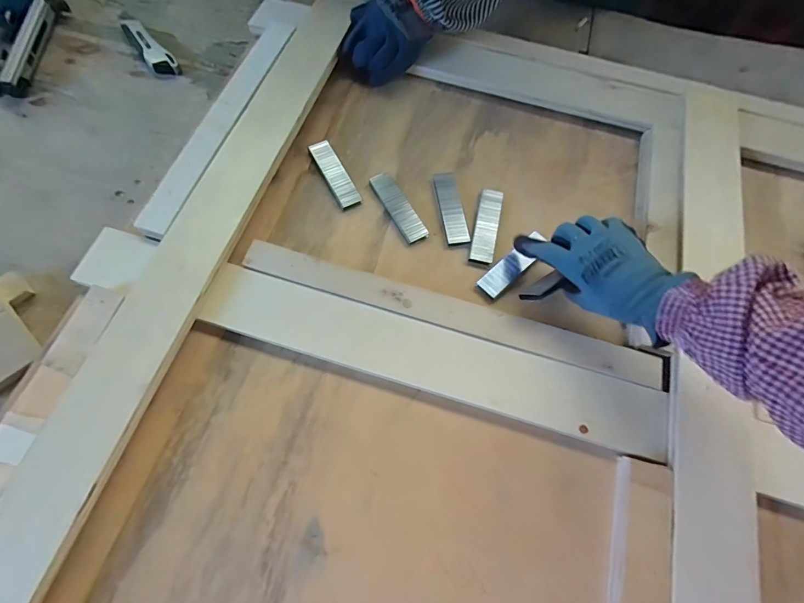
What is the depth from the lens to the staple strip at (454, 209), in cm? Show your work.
Edge pixels: (442, 173), (460, 245)
True size parallel to the image plane ≈ 9.3 cm
Apparent size = sqrt((460 - 442)^2 + (245 - 173)^2) = 74 px
Focal length ≈ 390 px
Distance from the camera = focal length * true size / apparent size = 390 * 9.3 / 74 = 49.0 cm
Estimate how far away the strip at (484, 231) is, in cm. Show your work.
Edge pixels: (492, 189), (479, 263)
True size parallel to the image plane ≈ 9.3 cm
Apparent size = sqrt((492 - 479)^2 + (263 - 189)^2) = 75 px
Distance from the camera = focal length * true size / apparent size = 390 * 9.3 / 75 = 48.4 cm
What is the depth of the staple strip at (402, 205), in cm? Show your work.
Edge pixels: (376, 175), (419, 240)
True size parallel to the image plane ≈ 9.9 cm
Apparent size = sqrt((419 - 376)^2 + (240 - 175)^2) = 78 px
Distance from the camera = focal length * true size / apparent size = 390 * 9.9 / 78 = 49.5 cm
